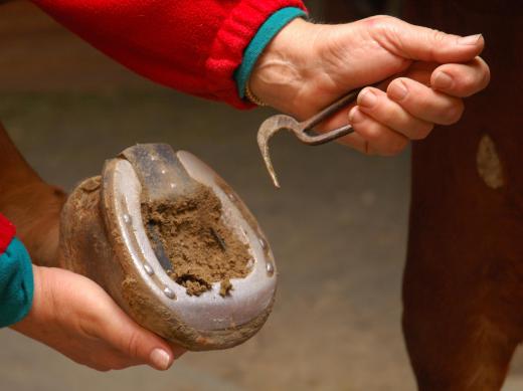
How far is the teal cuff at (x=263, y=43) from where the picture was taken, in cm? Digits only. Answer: 107.4
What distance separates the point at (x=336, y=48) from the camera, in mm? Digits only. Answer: 1027
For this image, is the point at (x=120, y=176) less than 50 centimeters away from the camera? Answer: No.
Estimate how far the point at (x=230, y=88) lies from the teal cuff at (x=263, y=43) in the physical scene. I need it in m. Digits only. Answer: 0.049
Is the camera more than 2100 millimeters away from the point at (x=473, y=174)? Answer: No.
